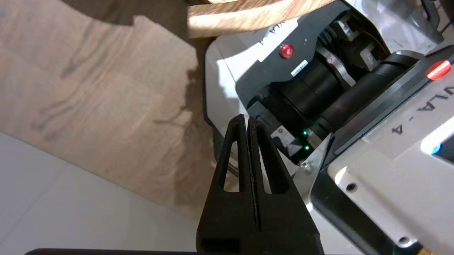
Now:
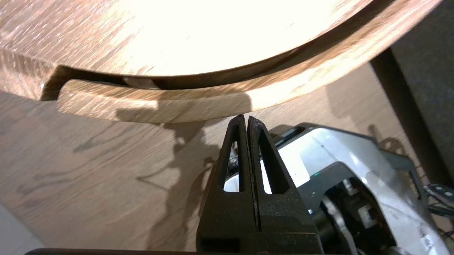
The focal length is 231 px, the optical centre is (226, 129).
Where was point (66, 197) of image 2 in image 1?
[77, 123]
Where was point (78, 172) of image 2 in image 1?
[76, 97]
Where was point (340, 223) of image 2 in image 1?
[342, 71]
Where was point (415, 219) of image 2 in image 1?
[422, 42]
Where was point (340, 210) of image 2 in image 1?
[339, 58]
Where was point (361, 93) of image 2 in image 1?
out of view
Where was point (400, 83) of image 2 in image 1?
out of view
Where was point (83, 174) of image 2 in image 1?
[81, 98]
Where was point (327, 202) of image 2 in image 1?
[324, 52]
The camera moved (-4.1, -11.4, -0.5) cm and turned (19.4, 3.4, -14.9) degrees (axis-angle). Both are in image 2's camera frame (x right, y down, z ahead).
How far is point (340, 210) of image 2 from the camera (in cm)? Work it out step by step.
In image 1: (339, 58)
Lens distortion: small
With the camera's turn undone = (339, 58) rotated by (-19.4, -3.4, 14.9) degrees = (324, 166)
Disparity in y = 166 - 210 = -44 px
Pixels from centre = 166 - 129 = 37 px
Depth = (focal length * move down - pixels from centre * move ahead) / disparity = (231 * (-11.4) - 37 * (-0.5)) / (-44) = (-2633.4 - (-18.5)) / (-44) = -2614.9 / (-44) = 59.4 cm
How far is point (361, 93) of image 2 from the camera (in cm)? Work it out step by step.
In image 1: out of view, so can't triangulate
Depth ≈ 70.4 cm
